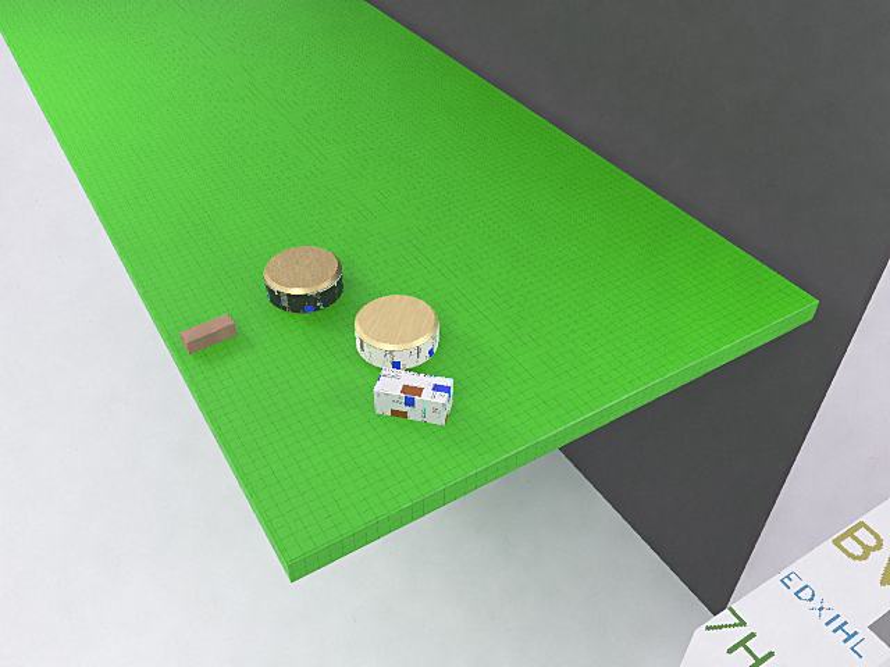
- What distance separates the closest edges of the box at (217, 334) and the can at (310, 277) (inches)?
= 2.0
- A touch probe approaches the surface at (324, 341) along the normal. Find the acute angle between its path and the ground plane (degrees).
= 90
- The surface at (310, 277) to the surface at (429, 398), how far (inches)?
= 8.6
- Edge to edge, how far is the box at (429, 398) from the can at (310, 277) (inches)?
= 5.4
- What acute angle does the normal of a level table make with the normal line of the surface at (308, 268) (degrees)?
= 0
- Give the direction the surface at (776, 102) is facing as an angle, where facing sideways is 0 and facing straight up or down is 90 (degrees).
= 0
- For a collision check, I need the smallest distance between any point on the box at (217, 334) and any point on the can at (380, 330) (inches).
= 5.0
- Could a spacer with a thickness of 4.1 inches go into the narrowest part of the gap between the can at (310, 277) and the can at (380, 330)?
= no
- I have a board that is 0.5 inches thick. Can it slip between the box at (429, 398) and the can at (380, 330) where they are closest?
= yes
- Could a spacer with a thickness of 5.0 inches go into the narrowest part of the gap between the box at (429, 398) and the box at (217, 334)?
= yes
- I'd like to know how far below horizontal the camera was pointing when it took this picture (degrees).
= 42
